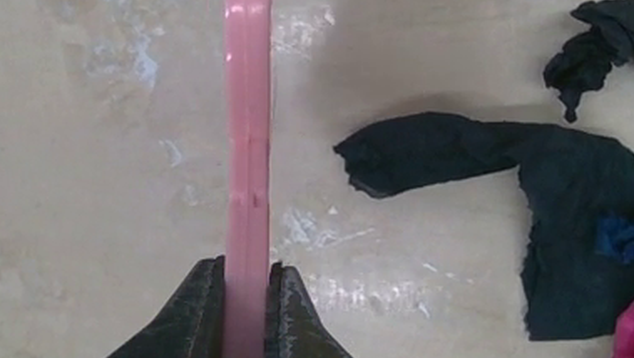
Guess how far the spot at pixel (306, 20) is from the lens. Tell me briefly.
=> 32 centimeters from the camera.
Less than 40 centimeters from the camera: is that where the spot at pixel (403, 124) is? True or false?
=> true
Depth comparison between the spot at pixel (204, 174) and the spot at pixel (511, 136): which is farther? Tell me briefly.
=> That's the spot at pixel (204, 174).
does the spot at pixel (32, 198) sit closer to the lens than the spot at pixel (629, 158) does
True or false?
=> false
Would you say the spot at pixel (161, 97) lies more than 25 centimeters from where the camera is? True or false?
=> true
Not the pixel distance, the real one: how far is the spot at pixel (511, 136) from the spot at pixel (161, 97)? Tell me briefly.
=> It comes to 16 centimeters.
